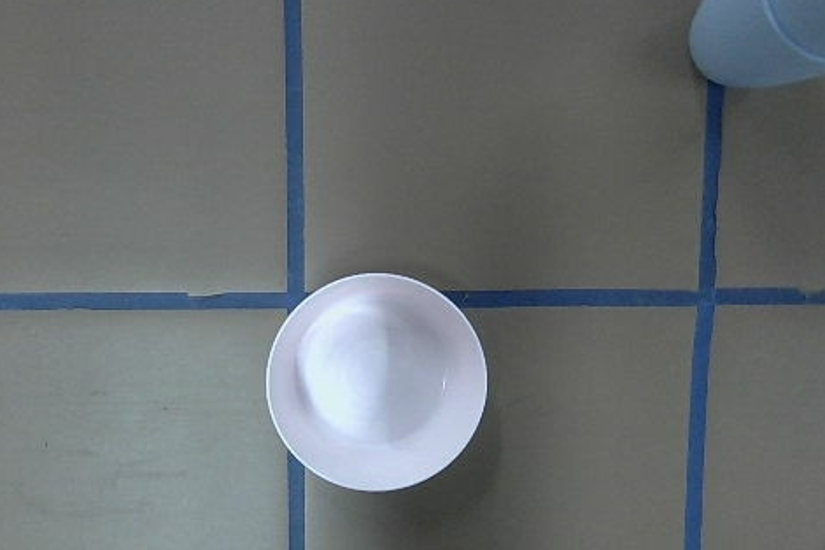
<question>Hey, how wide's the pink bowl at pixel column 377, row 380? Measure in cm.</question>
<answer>A gripper closing on the pink bowl at pixel column 377, row 380 needs an opening of about 11.9 cm.</answer>
